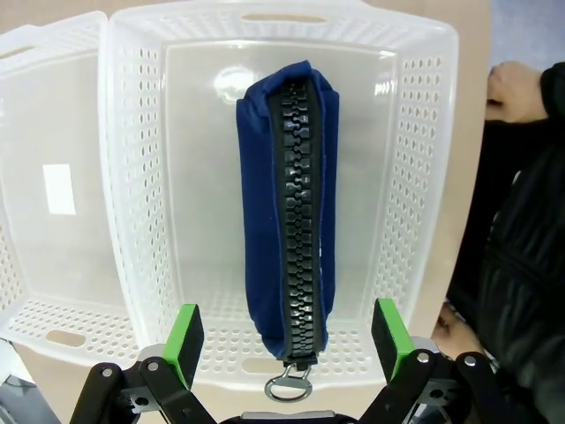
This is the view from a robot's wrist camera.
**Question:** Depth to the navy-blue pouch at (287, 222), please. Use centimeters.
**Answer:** about 16.8 cm

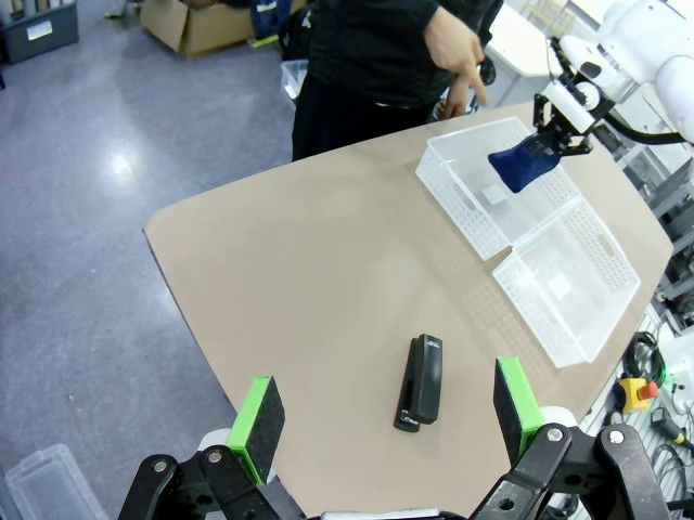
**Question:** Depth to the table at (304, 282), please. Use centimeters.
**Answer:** about 50.2 cm

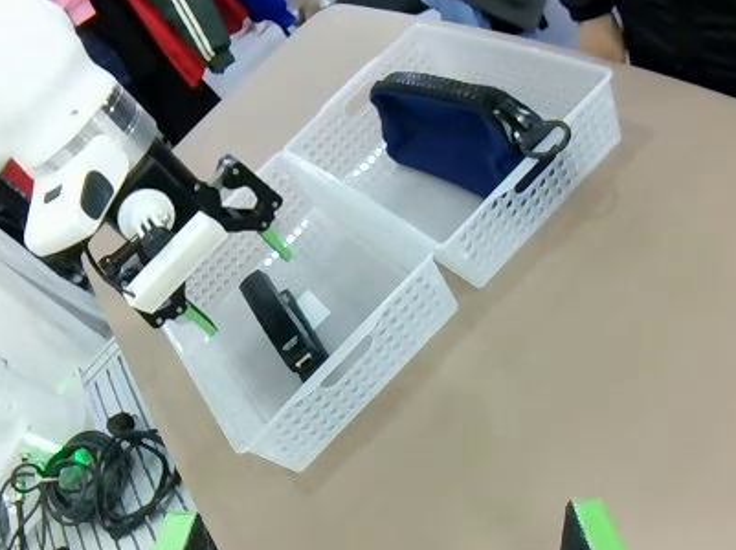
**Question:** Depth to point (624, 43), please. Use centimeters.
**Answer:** about 74.3 cm

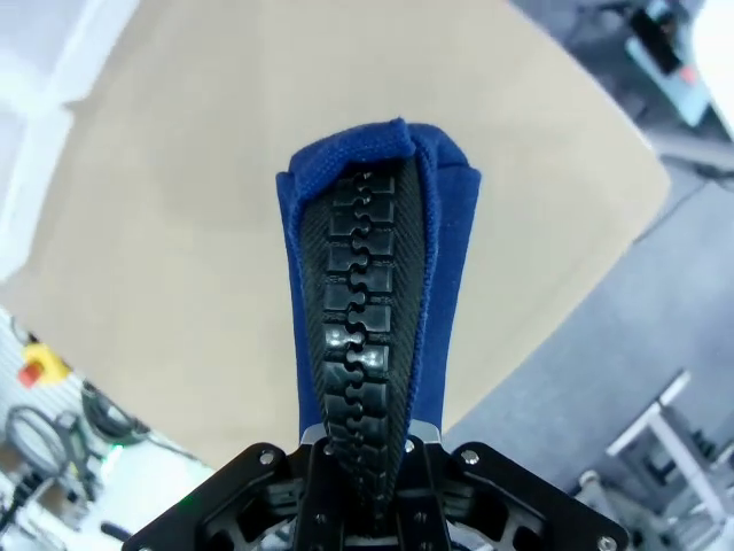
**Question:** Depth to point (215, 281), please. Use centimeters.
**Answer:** about 37.7 cm

